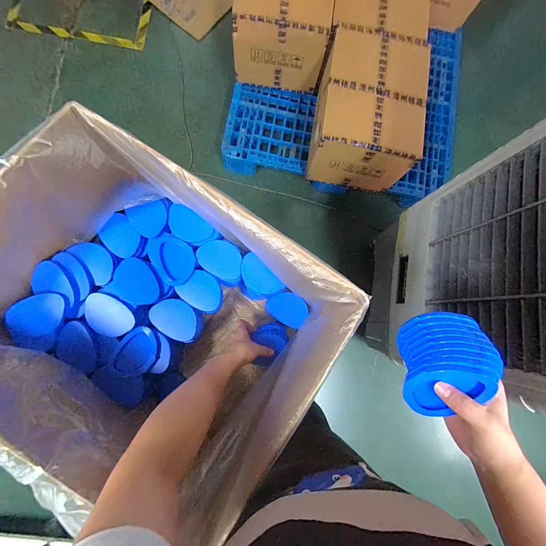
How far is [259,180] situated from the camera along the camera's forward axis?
1.402 m

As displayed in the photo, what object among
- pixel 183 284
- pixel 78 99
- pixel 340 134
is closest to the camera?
pixel 183 284

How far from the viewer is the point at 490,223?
618 mm

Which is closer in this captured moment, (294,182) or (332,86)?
(332,86)

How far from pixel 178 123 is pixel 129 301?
3.896 ft

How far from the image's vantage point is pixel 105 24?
1443mm

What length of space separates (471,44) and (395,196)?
1099 mm

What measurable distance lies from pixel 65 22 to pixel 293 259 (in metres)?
1.948

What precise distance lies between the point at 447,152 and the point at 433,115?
0.676 feet

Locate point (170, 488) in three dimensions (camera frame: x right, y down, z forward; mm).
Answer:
(-112, 236, 299)

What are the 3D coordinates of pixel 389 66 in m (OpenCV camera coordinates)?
(0.427, -0.755, 0.998)

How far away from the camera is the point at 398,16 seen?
101.4 centimetres

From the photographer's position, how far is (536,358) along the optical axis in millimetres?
476

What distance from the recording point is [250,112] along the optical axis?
1.261 meters

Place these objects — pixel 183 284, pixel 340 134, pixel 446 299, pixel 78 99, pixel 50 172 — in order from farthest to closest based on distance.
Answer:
pixel 78 99
pixel 340 134
pixel 446 299
pixel 183 284
pixel 50 172

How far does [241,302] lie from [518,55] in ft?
5.710

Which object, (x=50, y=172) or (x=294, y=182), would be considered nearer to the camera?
(x=50, y=172)

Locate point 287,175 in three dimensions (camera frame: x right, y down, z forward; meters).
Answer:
(0.074, -0.494, 1.384)

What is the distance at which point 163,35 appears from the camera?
142.0 cm

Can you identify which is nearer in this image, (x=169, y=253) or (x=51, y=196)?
(x=51, y=196)

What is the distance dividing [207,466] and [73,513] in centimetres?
14.3

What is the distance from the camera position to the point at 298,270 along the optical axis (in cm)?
37.4

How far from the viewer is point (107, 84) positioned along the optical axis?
1.363 meters
